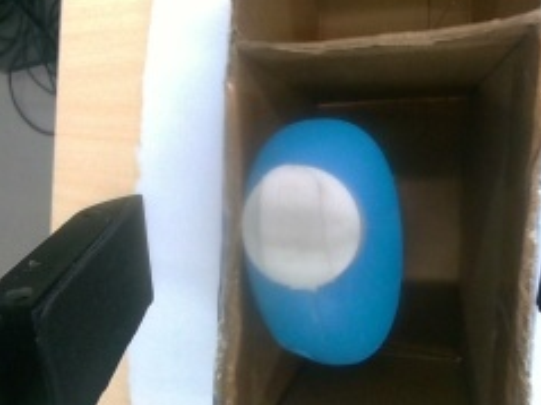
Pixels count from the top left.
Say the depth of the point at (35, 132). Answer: 1.206 m
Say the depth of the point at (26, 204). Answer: 1.211 m
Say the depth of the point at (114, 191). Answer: 0.386 m
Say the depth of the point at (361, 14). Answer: 0.286 m
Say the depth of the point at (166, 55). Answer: 0.365 m
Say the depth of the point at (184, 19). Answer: 0.360 m
